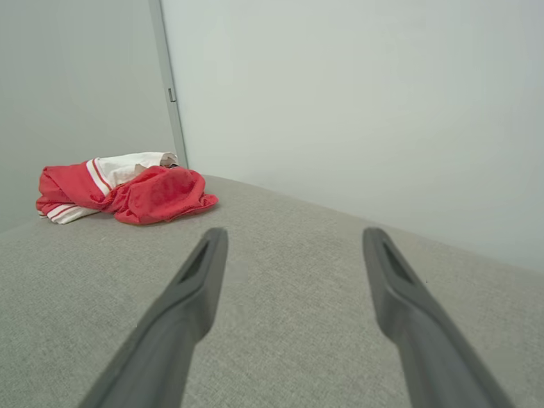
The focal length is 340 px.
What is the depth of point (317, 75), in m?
0.65
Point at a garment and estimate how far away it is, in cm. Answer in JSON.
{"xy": [127, 185], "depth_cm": 46.4}
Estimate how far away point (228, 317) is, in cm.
28.9
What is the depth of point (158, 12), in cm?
84.3
